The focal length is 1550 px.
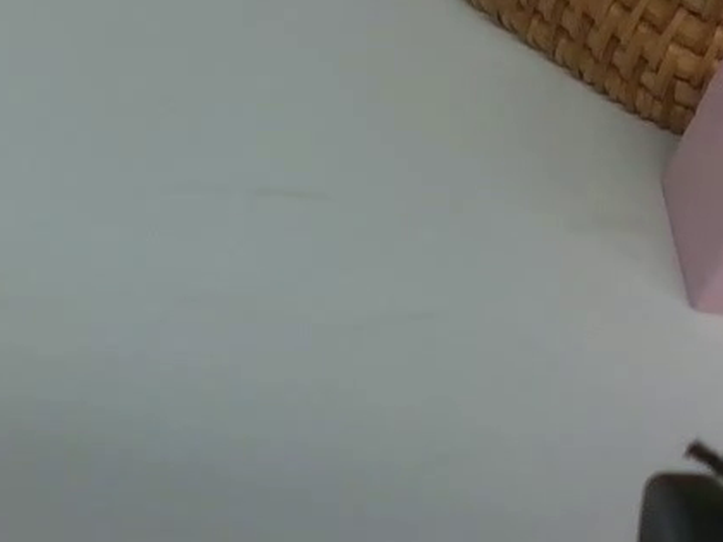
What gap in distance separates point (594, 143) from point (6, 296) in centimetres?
12.6

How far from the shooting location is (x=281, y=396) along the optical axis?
257 millimetres

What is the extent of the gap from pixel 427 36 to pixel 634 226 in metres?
0.061

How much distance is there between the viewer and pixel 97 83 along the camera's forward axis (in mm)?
295

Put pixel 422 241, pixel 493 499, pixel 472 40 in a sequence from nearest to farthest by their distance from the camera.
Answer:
pixel 493 499
pixel 422 241
pixel 472 40

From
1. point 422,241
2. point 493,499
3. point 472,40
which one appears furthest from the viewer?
point 472,40

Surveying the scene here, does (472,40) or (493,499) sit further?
(472,40)

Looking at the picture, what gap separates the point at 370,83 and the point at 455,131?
2.0 centimetres

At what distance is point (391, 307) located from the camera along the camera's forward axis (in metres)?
0.275

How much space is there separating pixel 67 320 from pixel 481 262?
0.255ft

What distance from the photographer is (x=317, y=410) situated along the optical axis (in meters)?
0.257

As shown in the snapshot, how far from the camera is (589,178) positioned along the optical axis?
12.20 inches

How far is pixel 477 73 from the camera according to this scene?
0.323 m

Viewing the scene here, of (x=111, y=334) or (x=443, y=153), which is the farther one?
(x=443, y=153)

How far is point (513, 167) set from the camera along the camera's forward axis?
30.6 cm

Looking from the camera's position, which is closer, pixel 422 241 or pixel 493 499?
pixel 493 499

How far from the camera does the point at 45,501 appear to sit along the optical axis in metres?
0.234

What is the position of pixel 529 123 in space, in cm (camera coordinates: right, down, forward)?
(3.4, -3.0, 31.6)

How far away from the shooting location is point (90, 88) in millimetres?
293

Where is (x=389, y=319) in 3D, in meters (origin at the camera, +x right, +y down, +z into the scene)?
(0.005, 0.008, 0.273)

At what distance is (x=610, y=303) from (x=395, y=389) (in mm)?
49

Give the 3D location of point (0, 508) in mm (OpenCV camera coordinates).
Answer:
(-54, 35, 231)

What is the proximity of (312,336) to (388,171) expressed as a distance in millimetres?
45
